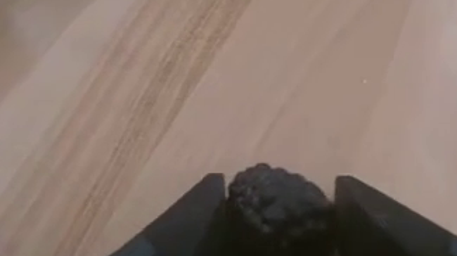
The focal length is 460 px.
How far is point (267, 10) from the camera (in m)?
0.144
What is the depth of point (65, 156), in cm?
11.6
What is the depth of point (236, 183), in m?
0.105
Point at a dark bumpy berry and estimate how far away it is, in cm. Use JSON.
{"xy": [279, 225], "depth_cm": 9.6}
